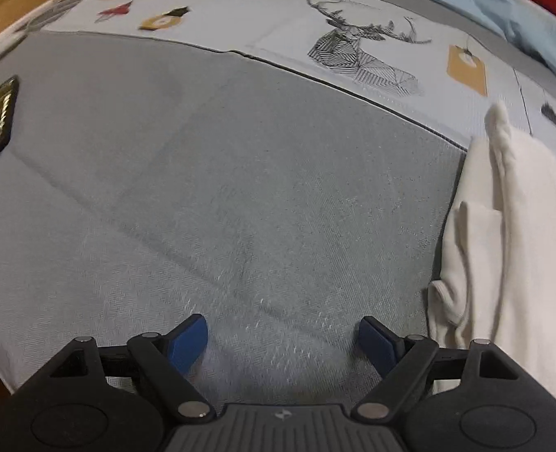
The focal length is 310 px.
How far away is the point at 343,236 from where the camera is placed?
0.185 m

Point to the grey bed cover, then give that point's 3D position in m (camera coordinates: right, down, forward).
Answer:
(251,186), at (-0.017, -0.026, 0.198)

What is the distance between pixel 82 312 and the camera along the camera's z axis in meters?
0.154

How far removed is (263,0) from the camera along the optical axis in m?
0.346

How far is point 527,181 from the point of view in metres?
0.181

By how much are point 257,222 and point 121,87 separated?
20.2cm

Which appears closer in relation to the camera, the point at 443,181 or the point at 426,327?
the point at 426,327

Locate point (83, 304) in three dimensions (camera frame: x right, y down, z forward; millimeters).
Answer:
(-119, 46, 156)

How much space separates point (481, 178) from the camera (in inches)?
7.59

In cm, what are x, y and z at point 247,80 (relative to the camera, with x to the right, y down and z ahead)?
(-2.7, -13.0, 25.0)

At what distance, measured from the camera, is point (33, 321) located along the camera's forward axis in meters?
0.147

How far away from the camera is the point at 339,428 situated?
5.2 cm

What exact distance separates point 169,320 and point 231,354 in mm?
39

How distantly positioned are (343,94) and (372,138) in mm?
54

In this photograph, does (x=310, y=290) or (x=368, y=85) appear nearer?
(x=310, y=290)

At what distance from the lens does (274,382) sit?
0.473ft

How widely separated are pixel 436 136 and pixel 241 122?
6.48 inches

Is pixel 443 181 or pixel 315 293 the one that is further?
pixel 443 181
